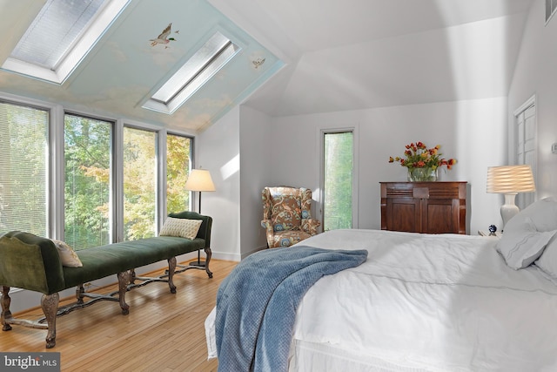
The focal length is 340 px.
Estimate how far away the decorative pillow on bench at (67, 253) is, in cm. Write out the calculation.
Edges: (52, 240), (82, 266)
Actual size ≈ 30.9 cm
Apparent size = √((82 - 52)² + (266 - 240)²) = 40 px
Depth = focal length × actual size / apparent size = 340 × 30.9 / 40 = 262.6 cm
